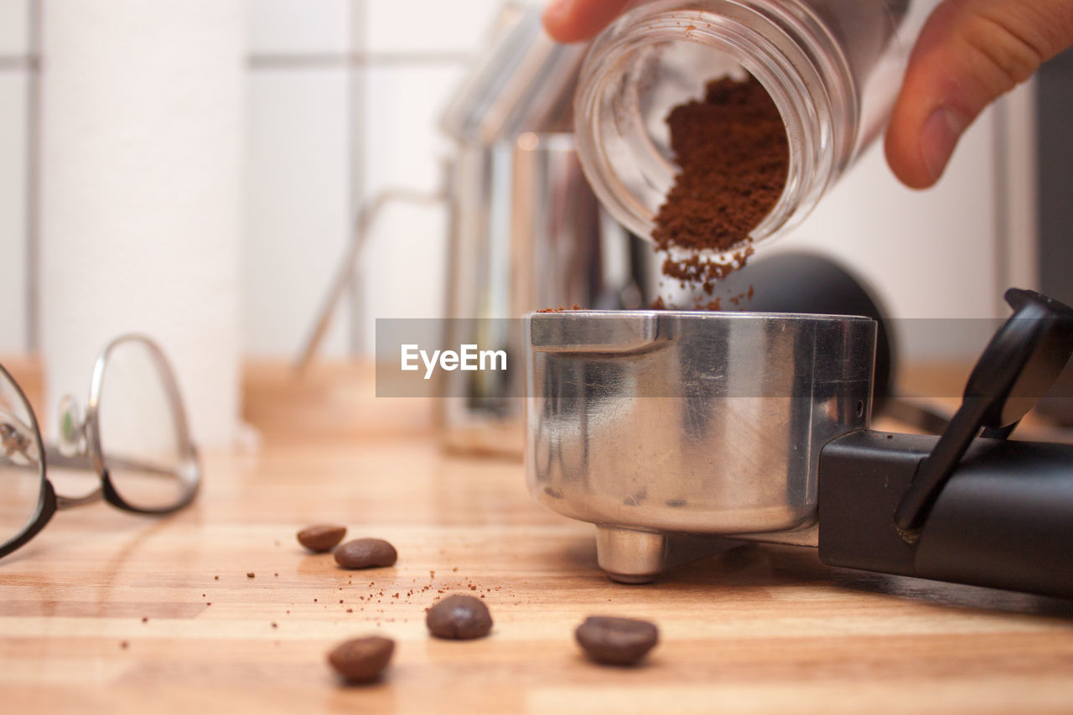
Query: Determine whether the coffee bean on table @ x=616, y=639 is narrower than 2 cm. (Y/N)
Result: Y
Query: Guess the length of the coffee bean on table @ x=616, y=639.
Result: About 1.2 cm, I think.
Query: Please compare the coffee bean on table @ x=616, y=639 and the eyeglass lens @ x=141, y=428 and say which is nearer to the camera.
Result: Should be the coffee bean on table.
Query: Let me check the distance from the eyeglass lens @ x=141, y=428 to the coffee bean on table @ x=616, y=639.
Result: 14.9 cm or so.
